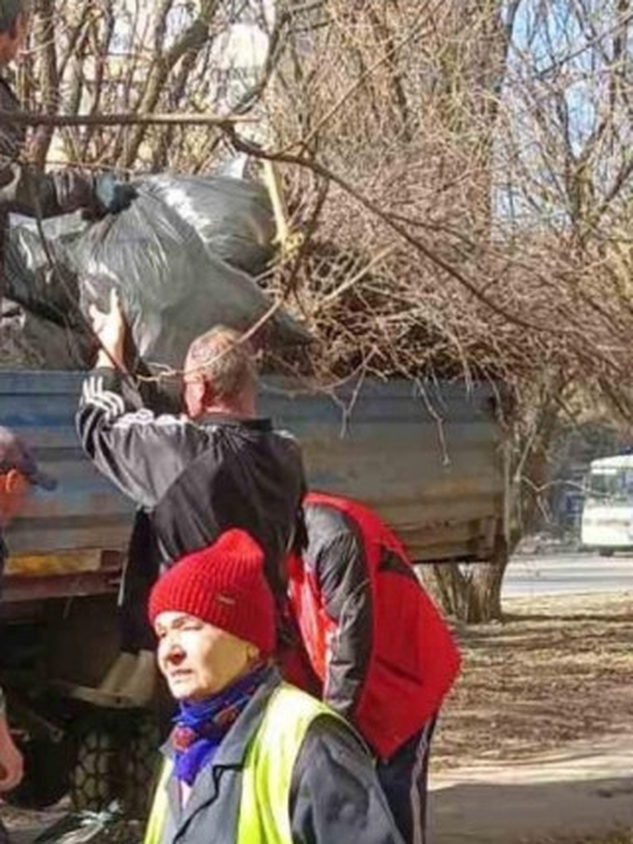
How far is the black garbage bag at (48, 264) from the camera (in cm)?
717.2
